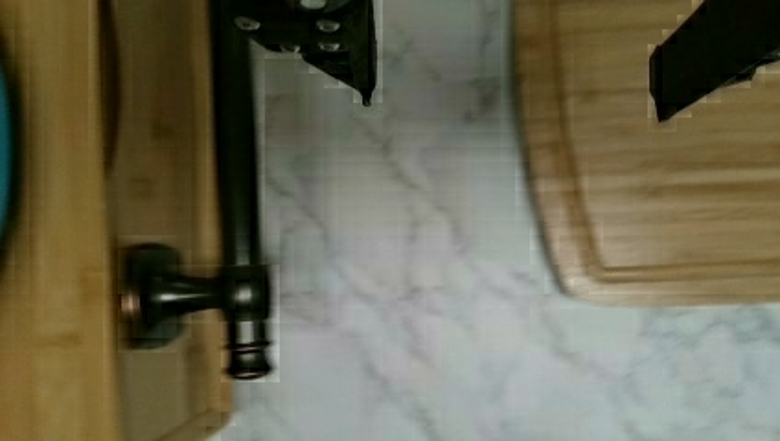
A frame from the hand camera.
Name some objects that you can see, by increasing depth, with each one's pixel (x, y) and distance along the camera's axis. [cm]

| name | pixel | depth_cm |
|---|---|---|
| blue plate | [6, 136] | 22.9 |
| wooden drawer | [113, 114] | 26.6 |
| black metal drawer handle | [155, 298] | 27.5 |
| wooden cutting board | [635, 210] | 33.2 |

